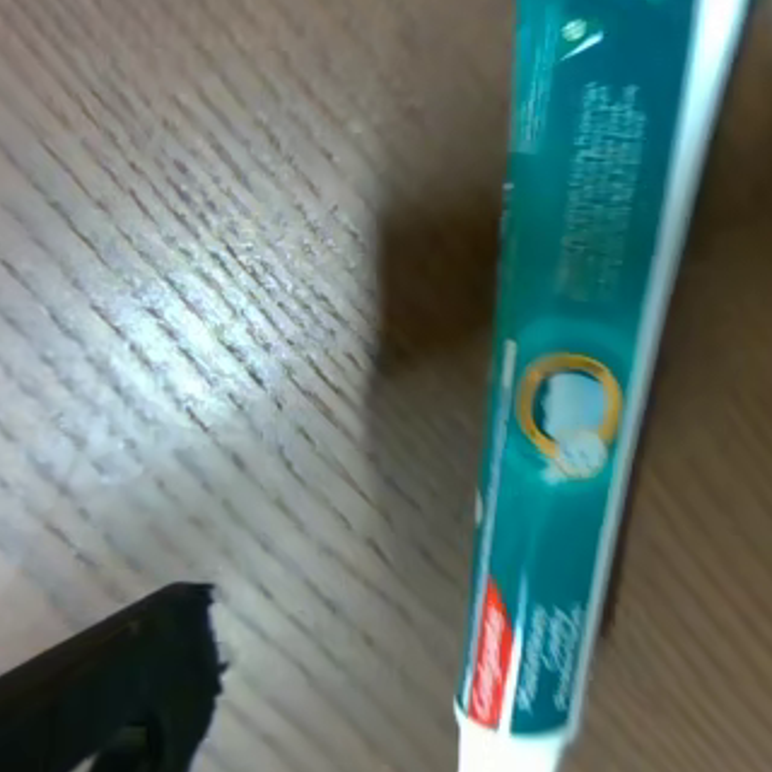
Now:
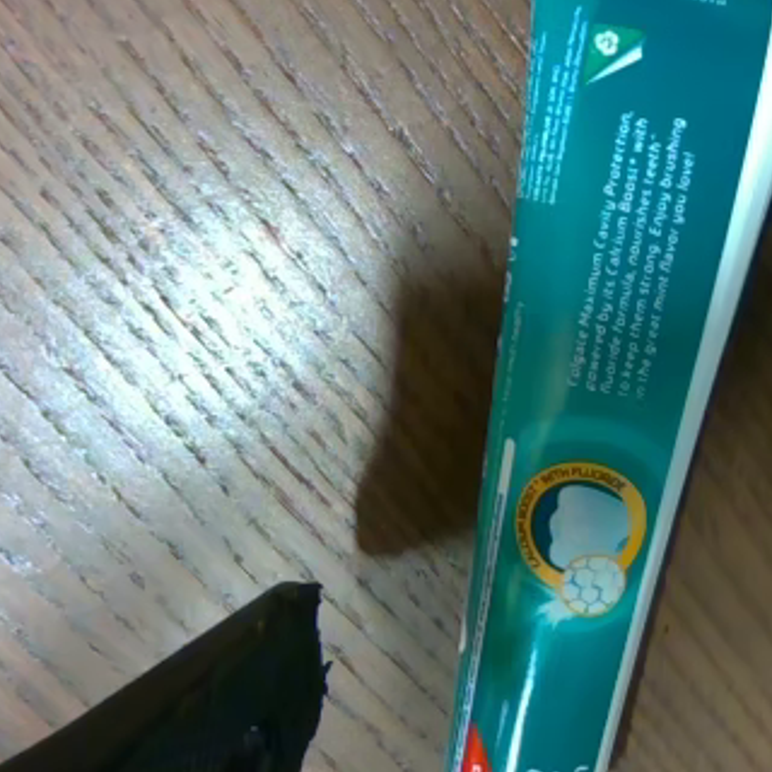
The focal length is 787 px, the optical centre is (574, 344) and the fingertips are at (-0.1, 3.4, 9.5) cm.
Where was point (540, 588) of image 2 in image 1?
[539, 458]
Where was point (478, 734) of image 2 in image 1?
[495, 585]
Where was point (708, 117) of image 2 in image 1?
[653, 84]
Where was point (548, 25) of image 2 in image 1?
[528, 19]
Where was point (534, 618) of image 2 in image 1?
[535, 482]
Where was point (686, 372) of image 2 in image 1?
[646, 281]
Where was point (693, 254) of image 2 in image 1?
[648, 188]
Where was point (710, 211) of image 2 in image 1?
[658, 155]
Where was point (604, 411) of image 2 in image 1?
[584, 313]
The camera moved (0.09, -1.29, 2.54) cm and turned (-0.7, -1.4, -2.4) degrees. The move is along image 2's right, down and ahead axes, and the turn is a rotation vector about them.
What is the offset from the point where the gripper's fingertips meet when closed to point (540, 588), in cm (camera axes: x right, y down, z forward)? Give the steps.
Match in image 1: (539, 458)
Lens distortion: small
Without the rotation = (539, 458) rotated by (0.7, 1.4, 2.4) degrees = (554, 447)
Parallax in y = 447 - 588 = -141 px
Pixels from centre = 447 - 344 = 103 px
Depth = (focal length · move down - pixels from centre · move ahead) / parallax = (787 · (-1.29) - 103 · 2.54) / (-141) = (-1015.23 - 261.62) / (-141) = -1276.85 / (-141) = 9.1 cm
Right of the camera = (x - centre x) · depth / focal length = (540 - 574) · 9.1 / 787 = -0.4 cm
Down from the camera = (y - centre y) · depth / focal length = (588 - 344) · 9.1 / 787 = 2.8 cm
Offset = (right, down, depth) - fingertips = (-0.4, 2.8, 9.1) - (-0.1, 3.4, 9.5) = (-0.3, -0.6, -0.4) cm
Would closing now pinch that exact spot? yes
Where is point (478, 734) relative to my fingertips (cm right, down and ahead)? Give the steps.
Match in image 1: (495, 585)
Lens distortion: small
Without the rotation = (495, 585) rotated by (0.7, 1.4, 2.4) degrees = (505, 571)
Parallax in y = 571 - 734 = -163 px
Pixels from centre = 571 - 344 = 227 px
Depth = (focal length · move down - pixels from centre · move ahead) / parallax = (787 · (-1.29) - 227 · 2.54) / (-163) = (-1015.23 - 576.58) / (-163) = -1591.81 / (-163) = 9.8 cm
Right of the camera = (x - centre x) · depth / focal length = (478 - 574) · 9.8 / 787 = -1.2 cm
Down from the camera = (y - centre y) · depth / focal length = (734 - 344) · 9.8 / 787 = 4.9 cm
Offset = (right, down, depth) - fingertips = (-1.2, 4.9, 9.8) - (-0.1, 3.4, 9.5) = (-1.1, 1.5, 0.3) cm
Would closing now pinch that exact spot? maybe
